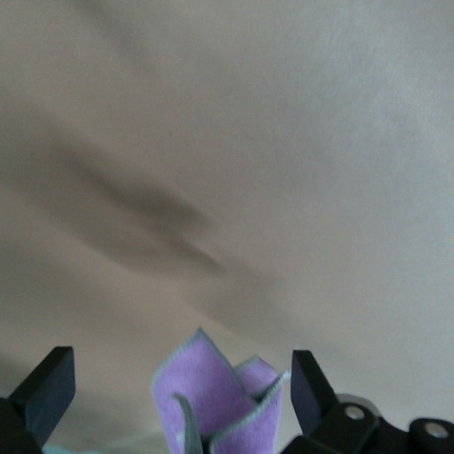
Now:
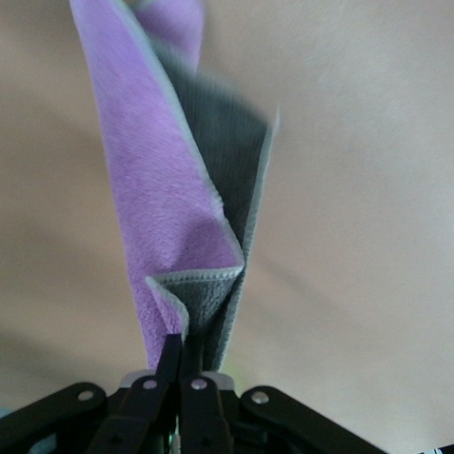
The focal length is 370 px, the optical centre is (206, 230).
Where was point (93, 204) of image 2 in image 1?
[94, 231]
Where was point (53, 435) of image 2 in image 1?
on the gripper
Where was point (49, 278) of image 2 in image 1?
[40, 307]
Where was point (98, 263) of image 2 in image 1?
[96, 295]
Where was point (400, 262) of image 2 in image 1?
[441, 314]
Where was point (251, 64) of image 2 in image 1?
[295, 82]
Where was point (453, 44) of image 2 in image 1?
out of view
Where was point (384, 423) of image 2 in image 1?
out of view
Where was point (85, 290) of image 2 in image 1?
[80, 322]
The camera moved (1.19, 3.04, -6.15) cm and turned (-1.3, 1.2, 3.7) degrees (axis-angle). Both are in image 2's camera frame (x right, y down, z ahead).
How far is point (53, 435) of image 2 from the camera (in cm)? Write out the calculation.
In image 1: it moves with the camera, so can't triangulate
Depth by eye ≈ 9.8 cm
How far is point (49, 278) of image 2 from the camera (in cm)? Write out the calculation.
In image 1: (40, 307)
Lens distortion: small
Corrected for the turn = (40, 307) rotated by (1.3, -1.2, -3.7) degrees = (37, 310)
Parallax in y = 310 - 278 = 32 px
Pixels from centre = 310 - 230 = 80 px
Depth = (focal length * move down - pixels from centre * move ahead) / parallax = (370 * 3.04 - 80 * (-6.15)) / 32 = (1124.8 - (-492)) / 32 = 1616.8 / 32 = 50.5 cm
